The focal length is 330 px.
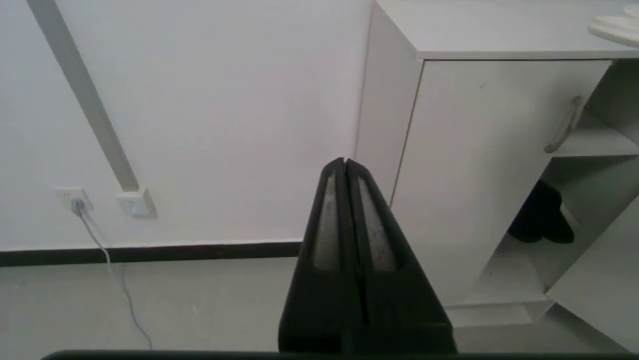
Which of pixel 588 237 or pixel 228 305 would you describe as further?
pixel 228 305

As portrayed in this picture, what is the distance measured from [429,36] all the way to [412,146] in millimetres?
160

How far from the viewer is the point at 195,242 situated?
1.051m

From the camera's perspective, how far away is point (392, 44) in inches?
20.75

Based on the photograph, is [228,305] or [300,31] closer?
[300,31]

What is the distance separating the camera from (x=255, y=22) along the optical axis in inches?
26.19

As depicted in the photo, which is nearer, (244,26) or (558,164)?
(244,26)

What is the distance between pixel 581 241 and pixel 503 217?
30.7 cm

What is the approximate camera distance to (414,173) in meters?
0.553

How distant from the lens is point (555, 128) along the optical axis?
1.733 ft

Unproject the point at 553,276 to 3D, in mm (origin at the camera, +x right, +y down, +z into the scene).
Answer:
(650, 252, 889)

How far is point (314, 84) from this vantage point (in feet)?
2.467

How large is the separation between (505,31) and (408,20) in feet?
0.476

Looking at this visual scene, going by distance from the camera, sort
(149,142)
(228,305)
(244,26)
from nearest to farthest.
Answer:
(244,26) < (149,142) < (228,305)

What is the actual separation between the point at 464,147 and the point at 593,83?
20.3 centimetres

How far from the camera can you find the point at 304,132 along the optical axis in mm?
828

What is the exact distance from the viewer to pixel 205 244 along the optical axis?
1.060 metres

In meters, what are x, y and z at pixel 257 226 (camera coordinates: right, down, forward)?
(-0.195, 0.131, 1.030)

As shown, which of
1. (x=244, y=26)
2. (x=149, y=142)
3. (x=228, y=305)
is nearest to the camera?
(x=244, y=26)

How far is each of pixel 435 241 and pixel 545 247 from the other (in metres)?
0.446

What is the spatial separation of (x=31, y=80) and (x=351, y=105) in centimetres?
70.4

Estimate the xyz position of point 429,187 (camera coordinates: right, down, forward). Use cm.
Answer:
(20.0, 0.4, 58.3)

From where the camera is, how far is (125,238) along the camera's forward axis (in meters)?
1.011
